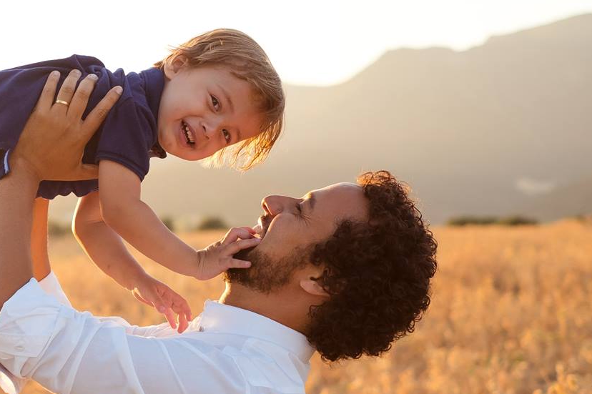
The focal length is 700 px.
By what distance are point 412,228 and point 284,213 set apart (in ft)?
1.82

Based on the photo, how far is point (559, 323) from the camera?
22.5ft

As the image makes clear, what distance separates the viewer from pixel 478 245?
11.7m

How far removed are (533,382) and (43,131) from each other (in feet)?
14.3

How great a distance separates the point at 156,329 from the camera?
3193 mm

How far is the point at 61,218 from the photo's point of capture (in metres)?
36.4

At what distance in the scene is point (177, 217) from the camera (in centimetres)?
3631

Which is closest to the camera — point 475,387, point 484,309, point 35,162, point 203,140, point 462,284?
point 35,162

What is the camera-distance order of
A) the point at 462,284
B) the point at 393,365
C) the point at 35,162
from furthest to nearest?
the point at 462,284 > the point at 393,365 > the point at 35,162

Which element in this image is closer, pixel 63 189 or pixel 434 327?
pixel 63 189

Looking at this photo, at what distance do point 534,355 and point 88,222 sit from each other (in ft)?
13.7

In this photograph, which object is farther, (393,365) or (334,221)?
(393,365)

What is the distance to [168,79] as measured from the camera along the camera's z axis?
3222 millimetres

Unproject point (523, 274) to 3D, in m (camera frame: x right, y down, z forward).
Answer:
(2.91, 0.99, 9.07)

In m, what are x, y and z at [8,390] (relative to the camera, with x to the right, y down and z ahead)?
(-0.97, 0.65, 2.36)

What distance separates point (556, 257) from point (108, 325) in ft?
28.7

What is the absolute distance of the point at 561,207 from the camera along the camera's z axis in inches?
3100

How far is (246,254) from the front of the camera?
9.41 ft

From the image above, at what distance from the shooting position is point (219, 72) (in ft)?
10.3

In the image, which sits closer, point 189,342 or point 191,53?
point 189,342

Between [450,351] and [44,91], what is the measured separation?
188 inches

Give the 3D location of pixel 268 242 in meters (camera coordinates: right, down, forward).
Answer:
(-0.11, 0.19, 2.90)

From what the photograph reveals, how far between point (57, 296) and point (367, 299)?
54.0 inches
